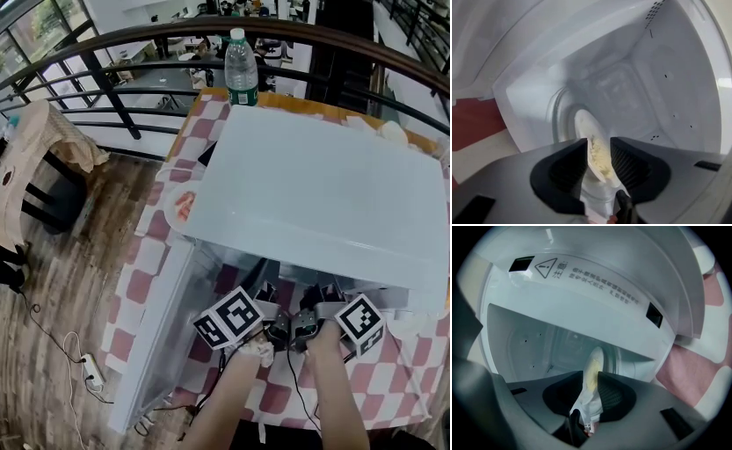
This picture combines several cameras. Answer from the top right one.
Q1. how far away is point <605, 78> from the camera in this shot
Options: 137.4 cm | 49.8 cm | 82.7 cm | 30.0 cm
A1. 30.0 cm

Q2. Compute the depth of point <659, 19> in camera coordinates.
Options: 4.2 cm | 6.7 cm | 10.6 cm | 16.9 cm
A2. 6.7 cm

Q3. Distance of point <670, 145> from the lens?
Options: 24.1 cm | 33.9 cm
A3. 24.1 cm

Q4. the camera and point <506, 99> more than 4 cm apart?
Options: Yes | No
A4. Yes

